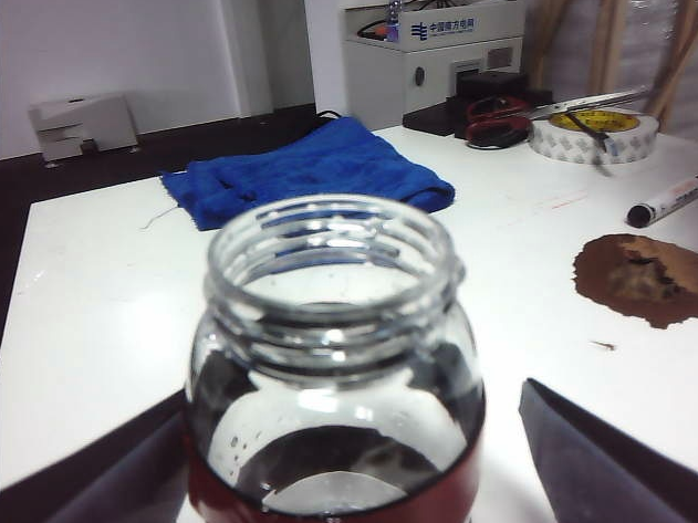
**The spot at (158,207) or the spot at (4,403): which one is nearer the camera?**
The spot at (4,403).

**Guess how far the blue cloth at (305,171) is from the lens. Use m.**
Approximately 0.424 meters.

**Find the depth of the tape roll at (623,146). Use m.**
Approximately 0.470 meters.

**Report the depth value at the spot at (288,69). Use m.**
Approximately 3.998 meters.

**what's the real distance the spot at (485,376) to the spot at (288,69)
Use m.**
Approximately 4.109 meters.

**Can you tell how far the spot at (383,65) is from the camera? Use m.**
Approximately 1.836 meters.

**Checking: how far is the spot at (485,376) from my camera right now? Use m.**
Approximately 0.245 meters.

